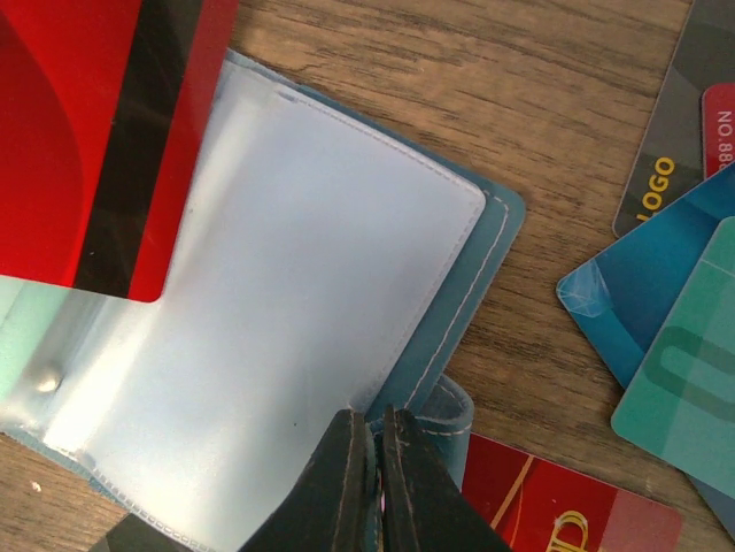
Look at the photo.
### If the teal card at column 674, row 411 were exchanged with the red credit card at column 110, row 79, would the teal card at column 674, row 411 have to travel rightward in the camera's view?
no

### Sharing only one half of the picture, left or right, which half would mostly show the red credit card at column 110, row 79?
left

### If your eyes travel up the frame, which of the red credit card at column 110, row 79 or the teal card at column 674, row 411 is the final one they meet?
the red credit card

